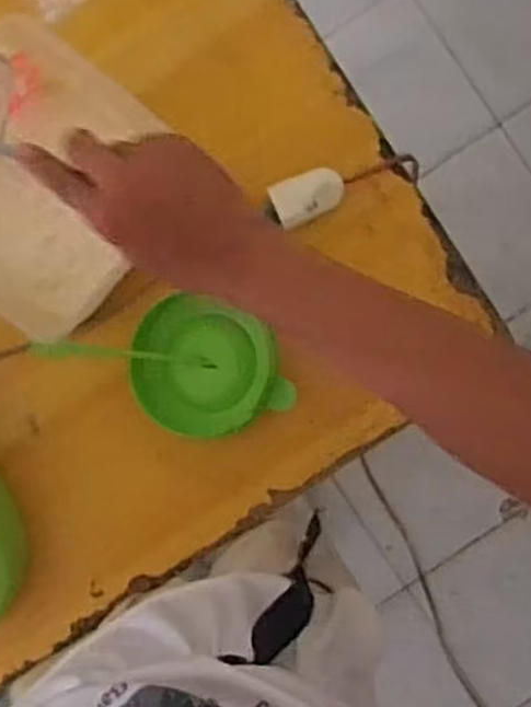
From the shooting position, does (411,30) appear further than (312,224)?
Yes

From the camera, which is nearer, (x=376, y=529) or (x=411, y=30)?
(x=376, y=529)

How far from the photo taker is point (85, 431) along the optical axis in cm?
78.0

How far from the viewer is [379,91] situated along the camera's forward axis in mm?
1493

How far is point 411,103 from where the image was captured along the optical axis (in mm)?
1478

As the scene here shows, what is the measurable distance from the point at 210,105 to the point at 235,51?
5.1cm

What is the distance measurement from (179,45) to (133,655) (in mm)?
533

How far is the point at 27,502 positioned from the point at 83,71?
1.276 ft

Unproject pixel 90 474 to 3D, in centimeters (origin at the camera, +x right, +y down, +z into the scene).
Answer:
(-16.3, 11.4, 78.0)

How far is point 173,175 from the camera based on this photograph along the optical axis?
47.4cm

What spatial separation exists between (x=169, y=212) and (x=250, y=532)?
0.37 m

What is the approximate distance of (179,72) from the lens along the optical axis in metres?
0.77

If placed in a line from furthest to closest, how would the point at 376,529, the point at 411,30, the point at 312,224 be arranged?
the point at 411,30
the point at 312,224
the point at 376,529

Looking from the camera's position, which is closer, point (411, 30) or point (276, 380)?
point (276, 380)

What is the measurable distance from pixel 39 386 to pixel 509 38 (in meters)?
1.12

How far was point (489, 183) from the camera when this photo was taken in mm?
1488

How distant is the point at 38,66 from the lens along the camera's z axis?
0.72 metres

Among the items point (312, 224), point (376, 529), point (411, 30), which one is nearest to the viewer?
point (376, 529)

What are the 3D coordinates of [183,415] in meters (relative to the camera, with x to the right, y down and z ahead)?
(-0.072, 0.056, 0.741)

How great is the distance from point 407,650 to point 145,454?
29.9 centimetres

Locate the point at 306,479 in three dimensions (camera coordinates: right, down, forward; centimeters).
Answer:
(3.8, 11.7, 75.8)

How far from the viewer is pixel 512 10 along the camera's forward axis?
148.0cm

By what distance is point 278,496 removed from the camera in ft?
2.50
